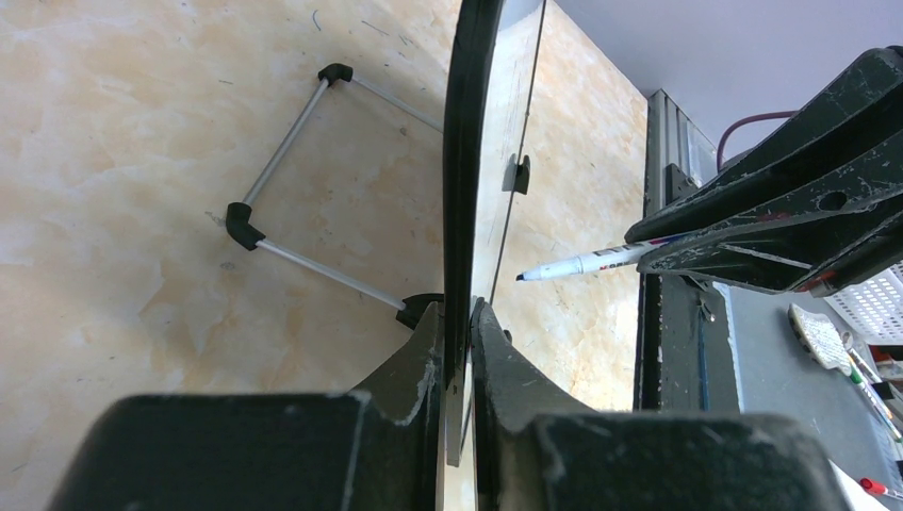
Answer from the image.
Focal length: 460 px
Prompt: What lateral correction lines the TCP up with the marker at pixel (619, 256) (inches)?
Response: 3.0 inches right, roughly.

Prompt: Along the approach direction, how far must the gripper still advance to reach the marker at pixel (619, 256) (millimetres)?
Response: 59 millimetres along the approach axis.

